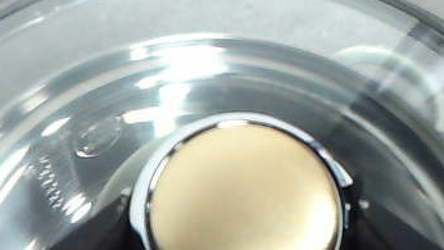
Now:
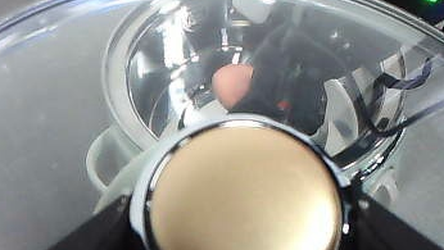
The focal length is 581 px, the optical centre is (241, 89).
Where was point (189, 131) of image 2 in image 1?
moved
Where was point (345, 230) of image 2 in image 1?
moved
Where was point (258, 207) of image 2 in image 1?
moved
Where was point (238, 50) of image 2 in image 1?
out of view
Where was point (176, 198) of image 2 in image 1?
moved
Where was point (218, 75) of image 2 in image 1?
out of view
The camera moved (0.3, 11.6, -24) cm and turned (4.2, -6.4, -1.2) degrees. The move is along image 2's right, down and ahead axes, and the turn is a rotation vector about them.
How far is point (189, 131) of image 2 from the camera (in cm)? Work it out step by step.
Match in image 1: it moved, so can't triangulate
Depth by eye: about 11.7 cm
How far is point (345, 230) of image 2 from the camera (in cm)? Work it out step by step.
Match in image 1: it moved, so can't triangulate
Depth by eye: about 11.4 cm
